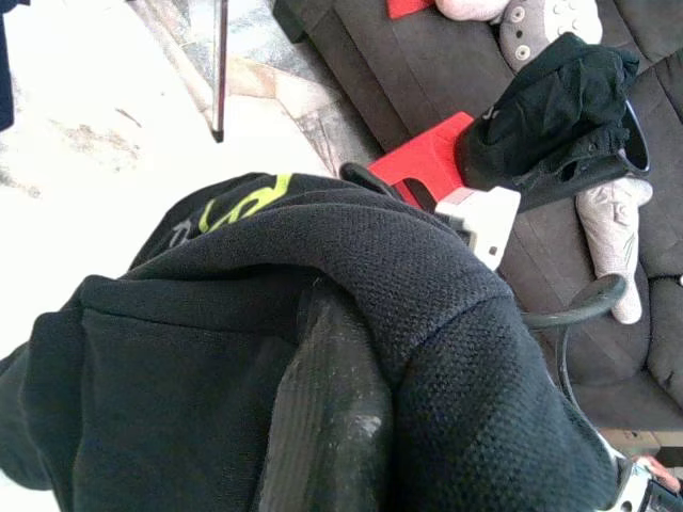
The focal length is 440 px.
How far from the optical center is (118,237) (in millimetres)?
831

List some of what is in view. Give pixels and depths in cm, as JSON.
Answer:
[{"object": "sofa", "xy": [448, 75], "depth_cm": 107.5}]

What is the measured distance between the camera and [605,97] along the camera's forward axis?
0.679 m

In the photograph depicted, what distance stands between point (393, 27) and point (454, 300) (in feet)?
3.782

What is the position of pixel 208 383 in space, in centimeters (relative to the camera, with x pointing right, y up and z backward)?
(-3.5, -3.2, -11.1)

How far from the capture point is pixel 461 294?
0.062 m

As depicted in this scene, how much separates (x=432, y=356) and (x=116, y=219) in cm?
91.0

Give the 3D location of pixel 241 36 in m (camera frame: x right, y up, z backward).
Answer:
(-0.289, 0.604, -1.186)

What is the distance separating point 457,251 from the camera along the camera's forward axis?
0.236 ft

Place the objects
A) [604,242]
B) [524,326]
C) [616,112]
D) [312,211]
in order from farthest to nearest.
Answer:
[604,242], [616,112], [312,211], [524,326]

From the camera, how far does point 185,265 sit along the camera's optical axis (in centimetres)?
11.7

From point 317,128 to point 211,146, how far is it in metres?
0.357

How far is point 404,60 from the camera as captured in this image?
1.087 metres

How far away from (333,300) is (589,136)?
2.531ft

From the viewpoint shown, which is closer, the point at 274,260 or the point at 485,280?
the point at 485,280

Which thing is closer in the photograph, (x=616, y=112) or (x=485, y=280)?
(x=485, y=280)

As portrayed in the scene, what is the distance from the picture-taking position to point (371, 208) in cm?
8.1

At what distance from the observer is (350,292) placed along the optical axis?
6.9 cm
